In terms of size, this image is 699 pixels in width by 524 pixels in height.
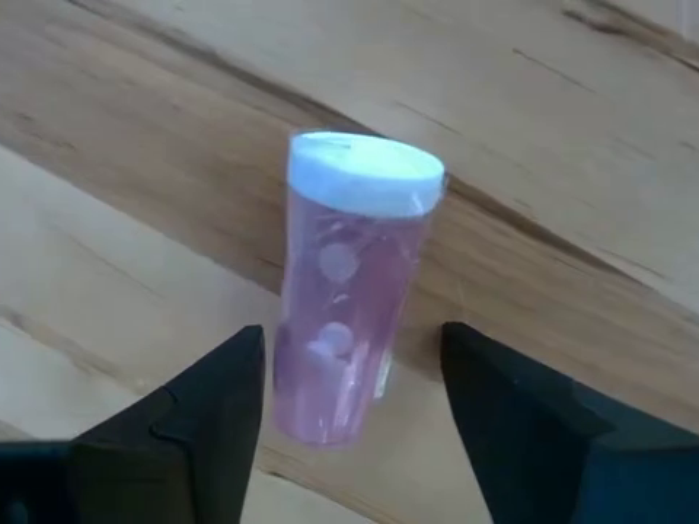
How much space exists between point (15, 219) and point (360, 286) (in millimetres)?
83

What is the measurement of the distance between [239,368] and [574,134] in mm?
72

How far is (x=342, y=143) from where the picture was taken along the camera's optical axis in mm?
87

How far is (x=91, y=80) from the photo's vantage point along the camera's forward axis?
90mm

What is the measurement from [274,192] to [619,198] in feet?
0.216

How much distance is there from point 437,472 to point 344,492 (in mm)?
27

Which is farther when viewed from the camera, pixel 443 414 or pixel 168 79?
pixel 443 414

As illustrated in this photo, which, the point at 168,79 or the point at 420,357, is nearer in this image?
the point at 168,79

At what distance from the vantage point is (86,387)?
0.123 m

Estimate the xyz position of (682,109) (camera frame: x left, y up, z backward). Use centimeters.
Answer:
(-5.7, 2.6, -8.4)

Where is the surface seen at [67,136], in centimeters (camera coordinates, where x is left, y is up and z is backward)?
(6.0, 2.7, -9.5)

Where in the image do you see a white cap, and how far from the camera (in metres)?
(363,166), 0.083 metres

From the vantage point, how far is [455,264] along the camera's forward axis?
0.099 m

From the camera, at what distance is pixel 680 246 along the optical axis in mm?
94

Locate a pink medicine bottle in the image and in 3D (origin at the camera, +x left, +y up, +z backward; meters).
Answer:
(347, 291), at (0.001, -0.006, -0.092)

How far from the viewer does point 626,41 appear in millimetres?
81

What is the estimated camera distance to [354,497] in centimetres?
12.9

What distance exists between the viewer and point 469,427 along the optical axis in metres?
0.093
